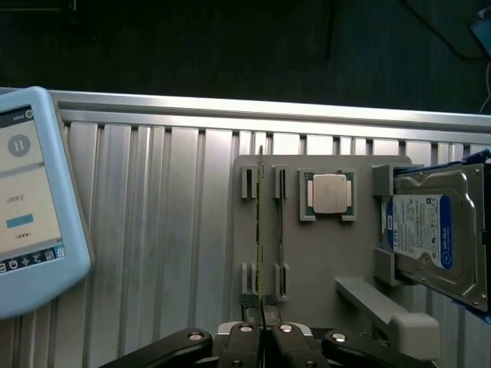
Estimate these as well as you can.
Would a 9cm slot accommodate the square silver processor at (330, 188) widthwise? Yes.
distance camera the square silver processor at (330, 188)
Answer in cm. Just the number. 33.4
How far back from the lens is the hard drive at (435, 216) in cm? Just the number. 24.8
